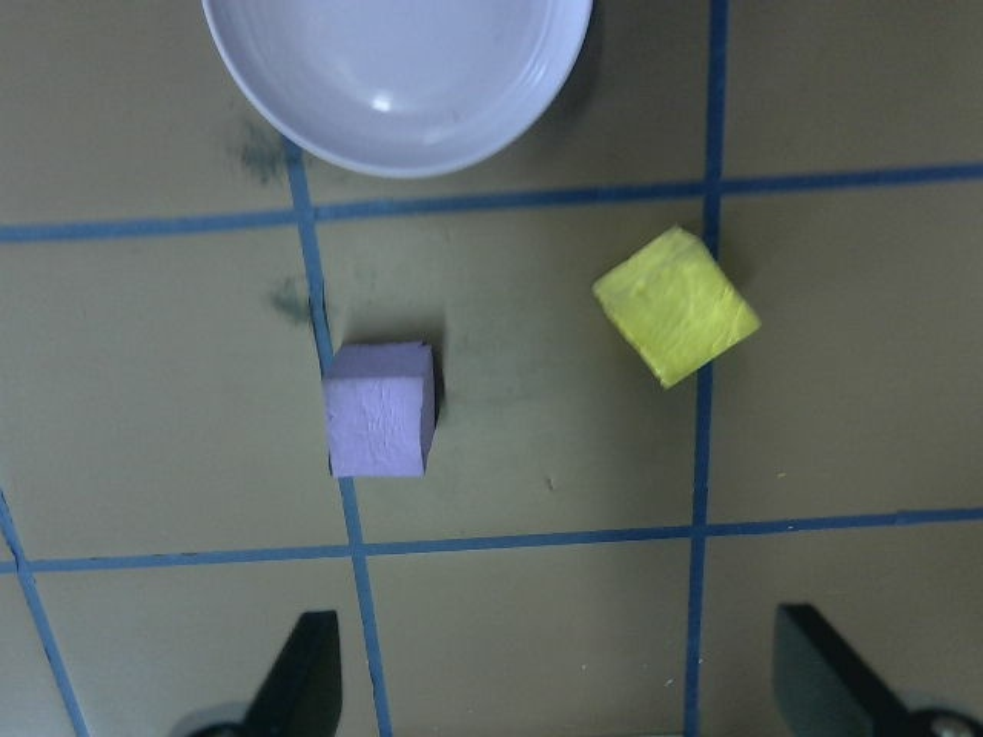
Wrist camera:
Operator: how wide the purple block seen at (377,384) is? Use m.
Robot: 0.061
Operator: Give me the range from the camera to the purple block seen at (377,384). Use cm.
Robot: 39.3
